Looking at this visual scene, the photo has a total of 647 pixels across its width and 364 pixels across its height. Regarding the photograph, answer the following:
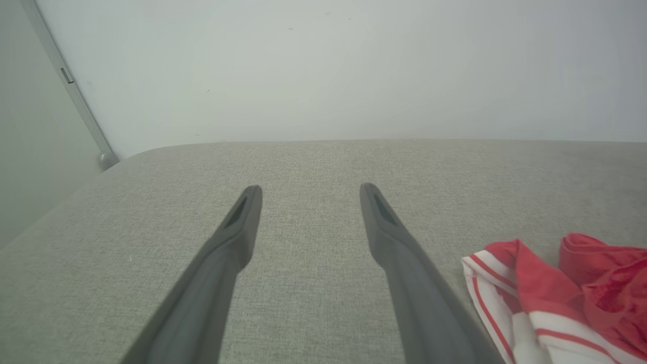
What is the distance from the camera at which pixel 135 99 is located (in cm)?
61.1

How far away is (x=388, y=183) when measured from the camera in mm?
294

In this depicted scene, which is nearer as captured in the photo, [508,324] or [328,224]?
[508,324]

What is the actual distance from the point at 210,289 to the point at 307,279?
14.2 centimetres

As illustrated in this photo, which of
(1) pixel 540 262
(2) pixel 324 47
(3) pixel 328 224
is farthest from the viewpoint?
(2) pixel 324 47

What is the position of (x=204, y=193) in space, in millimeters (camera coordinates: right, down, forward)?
(-145, 25, 297)

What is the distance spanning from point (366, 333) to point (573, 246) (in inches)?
5.93

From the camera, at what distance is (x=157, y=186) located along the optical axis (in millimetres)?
318

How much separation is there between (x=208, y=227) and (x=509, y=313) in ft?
0.86

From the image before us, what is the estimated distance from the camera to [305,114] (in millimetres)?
592

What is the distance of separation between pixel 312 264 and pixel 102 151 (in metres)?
0.79

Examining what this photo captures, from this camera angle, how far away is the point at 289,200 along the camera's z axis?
27.6 cm

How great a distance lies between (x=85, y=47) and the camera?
54.8 centimetres

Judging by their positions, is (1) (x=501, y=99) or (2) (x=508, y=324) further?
(1) (x=501, y=99)

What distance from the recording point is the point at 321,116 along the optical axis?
23.29 inches

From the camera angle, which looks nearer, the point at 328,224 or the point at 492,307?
the point at 492,307

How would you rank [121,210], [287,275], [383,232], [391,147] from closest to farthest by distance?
1. [383,232]
2. [287,275]
3. [121,210]
4. [391,147]

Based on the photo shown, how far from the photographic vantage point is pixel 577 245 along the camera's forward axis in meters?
0.15

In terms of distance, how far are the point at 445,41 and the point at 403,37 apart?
0.08m

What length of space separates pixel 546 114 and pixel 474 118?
16.3cm

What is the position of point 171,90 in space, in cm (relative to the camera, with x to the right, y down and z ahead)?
(-37.0, -20.2, 59.0)

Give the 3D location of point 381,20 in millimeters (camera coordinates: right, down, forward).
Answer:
(114, -299, 477)

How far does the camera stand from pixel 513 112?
55.0cm
